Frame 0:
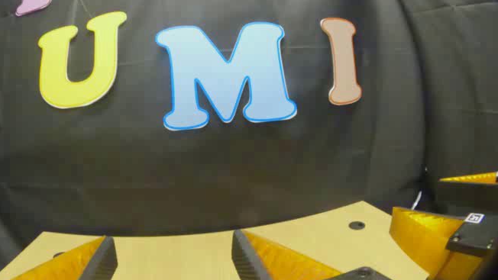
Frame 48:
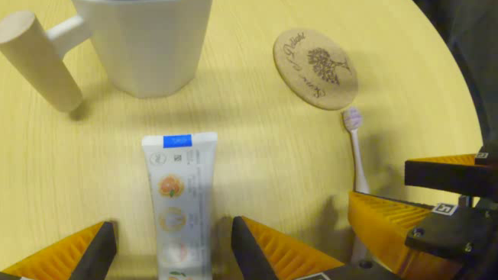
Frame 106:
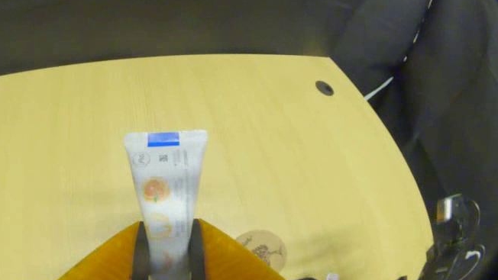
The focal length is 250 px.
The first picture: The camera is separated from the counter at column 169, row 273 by 53.9 centimeters.
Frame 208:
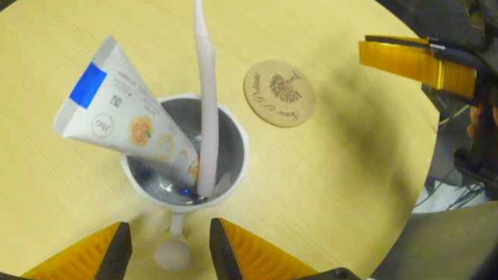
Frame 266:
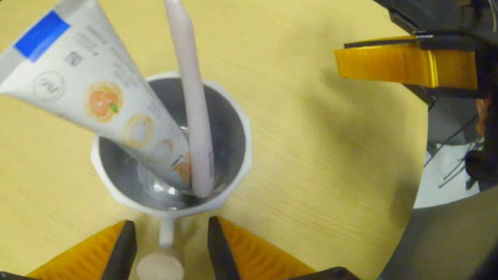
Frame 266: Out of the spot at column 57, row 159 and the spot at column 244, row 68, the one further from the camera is the spot at column 244, row 68.
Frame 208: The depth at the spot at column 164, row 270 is 20.6 centimeters.
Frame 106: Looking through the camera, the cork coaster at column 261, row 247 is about 35.5 centimeters away.
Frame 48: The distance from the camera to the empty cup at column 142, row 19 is 8.5 centimeters.
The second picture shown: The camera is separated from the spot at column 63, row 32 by 7.9 centimeters.
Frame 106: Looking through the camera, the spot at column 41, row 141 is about 33.3 centimeters away.
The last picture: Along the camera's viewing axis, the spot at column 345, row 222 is 30.8 centimeters out.
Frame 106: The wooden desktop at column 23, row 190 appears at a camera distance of 26.9 centimeters.
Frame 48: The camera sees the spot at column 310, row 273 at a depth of 9.4 centimeters.
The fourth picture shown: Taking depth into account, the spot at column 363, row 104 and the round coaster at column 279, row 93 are 14.9 centimeters apart.
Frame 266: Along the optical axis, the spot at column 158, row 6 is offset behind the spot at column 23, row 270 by 17.6 centimeters.
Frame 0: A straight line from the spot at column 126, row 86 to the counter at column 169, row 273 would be 64.2 centimeters long.
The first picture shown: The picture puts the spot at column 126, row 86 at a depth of 65.9 centimeters.
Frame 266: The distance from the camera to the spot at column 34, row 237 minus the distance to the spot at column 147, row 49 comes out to -11.8 centimeters.
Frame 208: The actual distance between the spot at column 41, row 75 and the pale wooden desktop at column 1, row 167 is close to 15.5 centimeters.
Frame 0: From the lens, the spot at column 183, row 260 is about 61.4 centimeters away.
